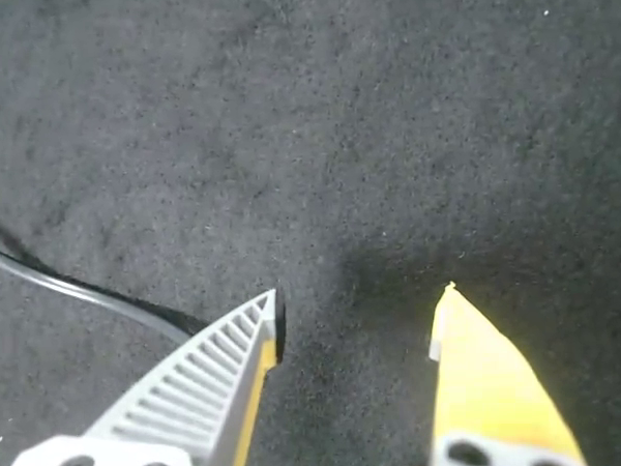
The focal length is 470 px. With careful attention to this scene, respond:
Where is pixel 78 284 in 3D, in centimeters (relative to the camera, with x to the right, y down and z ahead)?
(-8.2, 1.8, 16.6)

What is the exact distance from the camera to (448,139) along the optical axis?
141mm

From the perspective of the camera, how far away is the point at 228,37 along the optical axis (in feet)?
0.481

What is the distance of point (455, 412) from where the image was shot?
83 mm

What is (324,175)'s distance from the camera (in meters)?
0.148

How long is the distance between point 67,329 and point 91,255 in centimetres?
3.0

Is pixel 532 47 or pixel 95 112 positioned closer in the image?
pixel 532 47

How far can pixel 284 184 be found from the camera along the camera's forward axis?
15.0cm

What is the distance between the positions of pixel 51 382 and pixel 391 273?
131mm

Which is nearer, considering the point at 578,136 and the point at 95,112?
the point at 578,136

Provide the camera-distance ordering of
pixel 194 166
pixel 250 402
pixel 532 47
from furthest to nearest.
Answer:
pixel 194 166 → pixel 532 47 → pixel 250 402

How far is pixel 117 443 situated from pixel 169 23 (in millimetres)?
125

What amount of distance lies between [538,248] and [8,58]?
0.183 metres

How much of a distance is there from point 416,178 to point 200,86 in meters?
0.074

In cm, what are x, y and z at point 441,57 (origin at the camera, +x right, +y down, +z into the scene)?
(3.8, -5.1, 13.8)

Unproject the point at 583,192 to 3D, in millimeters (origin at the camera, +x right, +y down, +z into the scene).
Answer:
(79, -12, 138)

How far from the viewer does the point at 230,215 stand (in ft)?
0.508

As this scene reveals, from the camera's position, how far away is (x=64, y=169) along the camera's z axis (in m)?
0.162

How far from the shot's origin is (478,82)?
138 mm

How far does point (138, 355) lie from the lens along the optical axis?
16.7 centimetres

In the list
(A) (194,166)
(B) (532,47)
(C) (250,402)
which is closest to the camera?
(C) (250,402)

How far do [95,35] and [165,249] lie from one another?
0.073m
